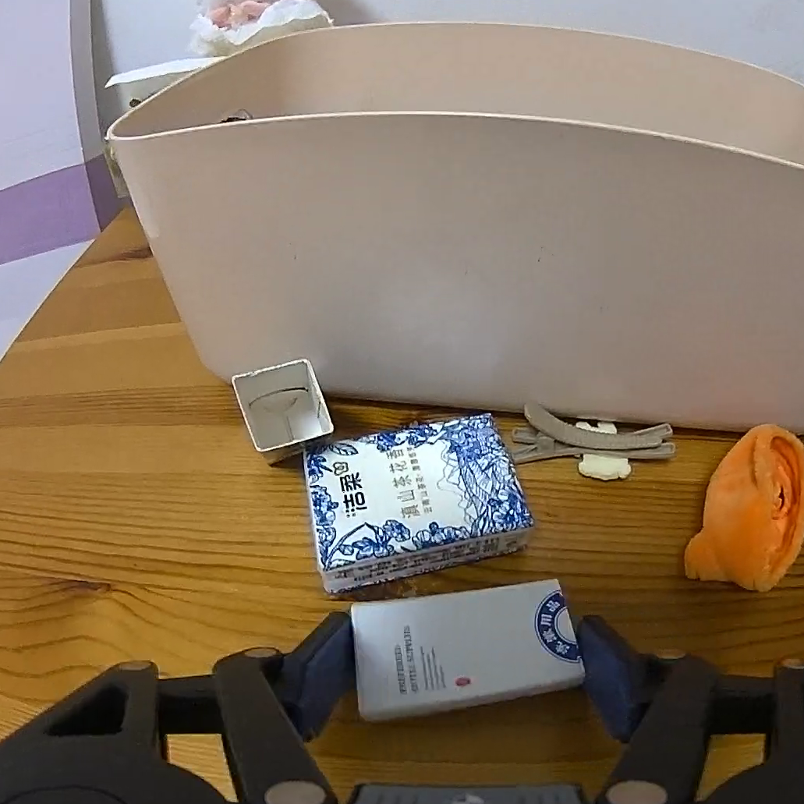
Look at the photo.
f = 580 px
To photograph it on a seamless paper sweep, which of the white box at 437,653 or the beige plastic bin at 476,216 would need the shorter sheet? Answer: The white box.
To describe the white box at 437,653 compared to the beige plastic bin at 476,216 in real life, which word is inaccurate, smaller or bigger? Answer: Bigger.
